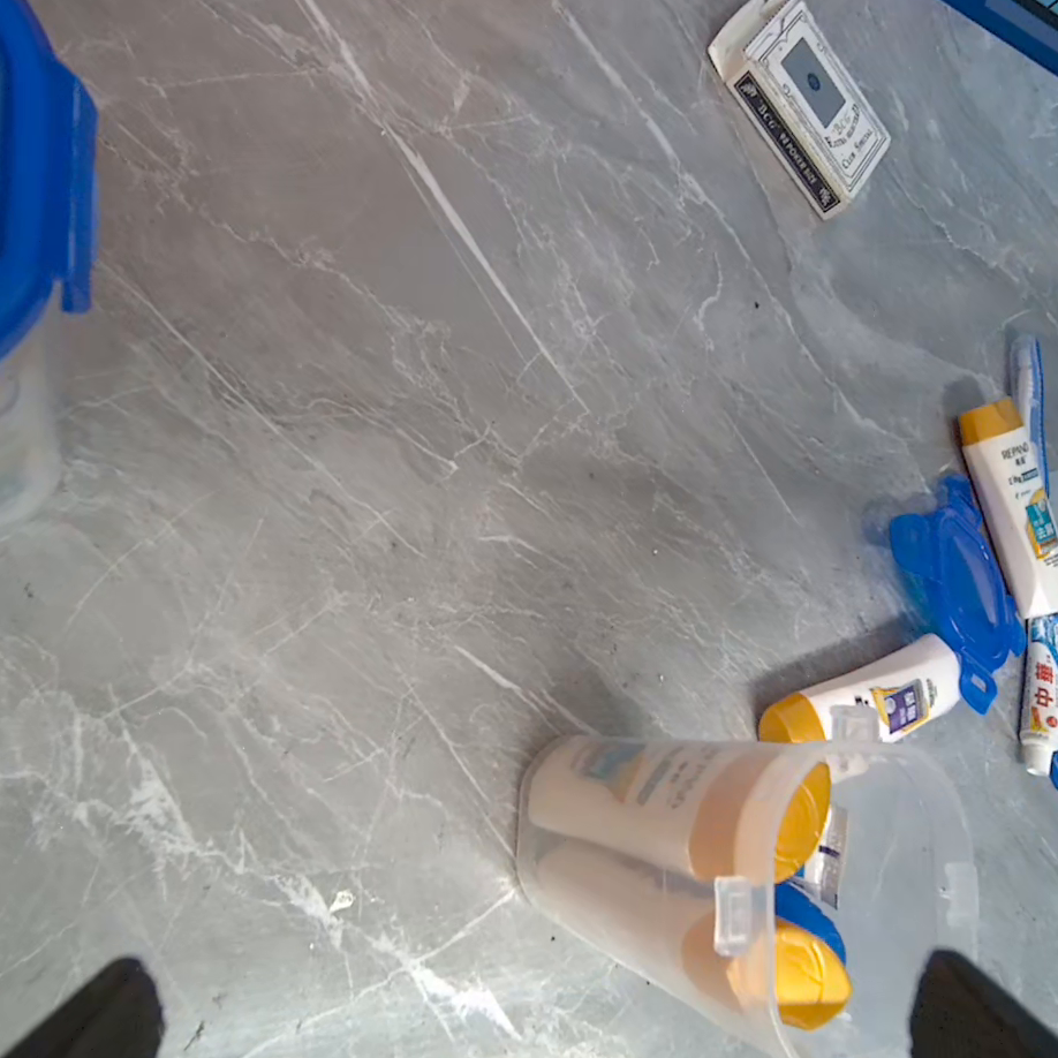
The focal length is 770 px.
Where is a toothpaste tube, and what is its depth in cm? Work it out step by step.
Position in the image: (1044, 630)
Edges: (1038, 775), (1049, 614)
Span in pixels = √((1049 - 1038)² + (775 - 614)²) = 161 px
Actual span ≈ 9.1 cm
Distance = focal length × actual span / span in pixels = 770 × 9.1 / 161 = 43.5 cm
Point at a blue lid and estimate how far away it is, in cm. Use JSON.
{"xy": [945, 558], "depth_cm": 42.2}
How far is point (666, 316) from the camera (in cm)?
36.8
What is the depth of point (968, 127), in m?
0.518
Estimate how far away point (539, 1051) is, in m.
0.289
